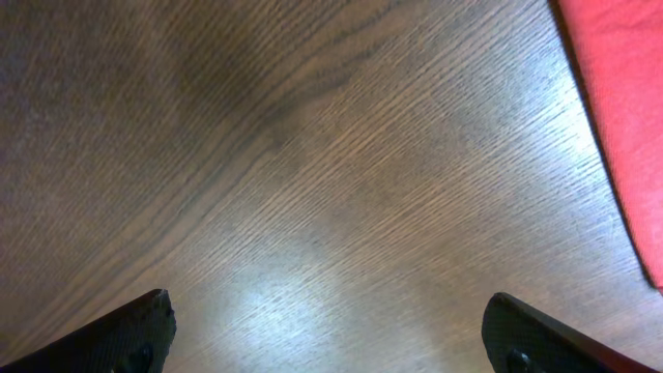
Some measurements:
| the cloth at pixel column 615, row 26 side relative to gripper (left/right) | Right. |
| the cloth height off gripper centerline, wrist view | 7 cm up. |
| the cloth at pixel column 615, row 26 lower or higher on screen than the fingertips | Higher. |
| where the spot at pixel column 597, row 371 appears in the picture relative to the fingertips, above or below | Below. |
